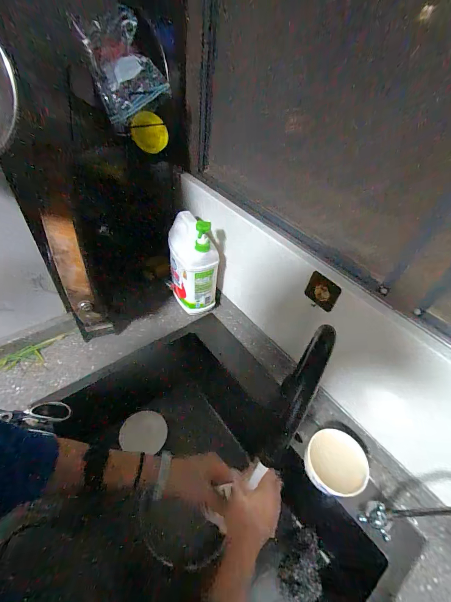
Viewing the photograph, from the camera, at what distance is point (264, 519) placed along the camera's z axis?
0.371m

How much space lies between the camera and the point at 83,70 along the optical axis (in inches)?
18.62

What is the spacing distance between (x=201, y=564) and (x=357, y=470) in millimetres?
305

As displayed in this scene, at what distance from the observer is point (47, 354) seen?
62.2cm

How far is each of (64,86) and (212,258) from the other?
0.386 meters

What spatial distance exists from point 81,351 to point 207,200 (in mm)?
453

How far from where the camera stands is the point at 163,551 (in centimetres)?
33.4

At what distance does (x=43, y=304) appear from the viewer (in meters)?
0.608

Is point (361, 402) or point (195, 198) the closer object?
point (361, 402)

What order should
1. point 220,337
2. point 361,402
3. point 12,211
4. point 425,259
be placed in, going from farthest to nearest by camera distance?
point 220,337 > point 361,402 > point 12,211 > point 425,259

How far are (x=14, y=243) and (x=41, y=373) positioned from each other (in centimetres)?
27.8

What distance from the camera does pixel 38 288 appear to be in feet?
1.916

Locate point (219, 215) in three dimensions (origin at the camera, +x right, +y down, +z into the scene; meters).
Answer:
(-0.015, -0.188, 0.630)

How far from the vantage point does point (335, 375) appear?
1.846 feet

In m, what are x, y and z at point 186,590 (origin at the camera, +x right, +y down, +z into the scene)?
(-0.045, 0.330, 0.309)

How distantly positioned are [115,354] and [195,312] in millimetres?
217

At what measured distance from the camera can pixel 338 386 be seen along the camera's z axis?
0.562 metres

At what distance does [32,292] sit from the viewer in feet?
1.902

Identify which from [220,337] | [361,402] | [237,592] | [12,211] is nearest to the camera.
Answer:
[237,592]

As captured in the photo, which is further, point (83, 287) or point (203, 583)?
point (83, 287)

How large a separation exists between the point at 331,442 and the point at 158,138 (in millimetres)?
682

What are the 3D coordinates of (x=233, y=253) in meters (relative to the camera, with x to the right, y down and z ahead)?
(0.019, -0.112, 0.671)
